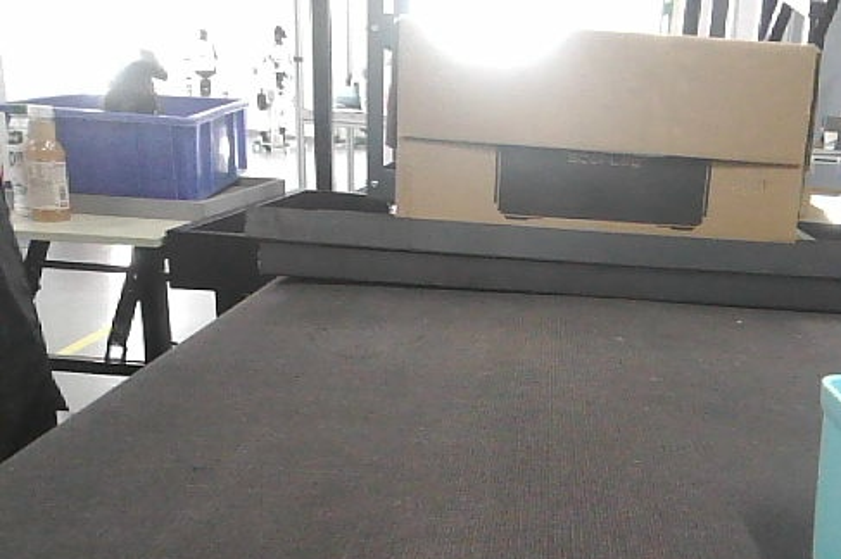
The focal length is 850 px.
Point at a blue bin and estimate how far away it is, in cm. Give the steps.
Pixel: (182, 154)
Edges: (133, 195), (135, 114)
Apparent size = √((135 − 133)² + (195 − 114)²) = 81 px
Real size ≈ 13.6 cm
Distance from the camera = focal length × real size ÷ apparent size = 850 × 13.6 ÷ 81 = 142.7 cm
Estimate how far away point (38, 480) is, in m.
0.502
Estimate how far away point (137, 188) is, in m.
1.488
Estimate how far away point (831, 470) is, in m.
0.426
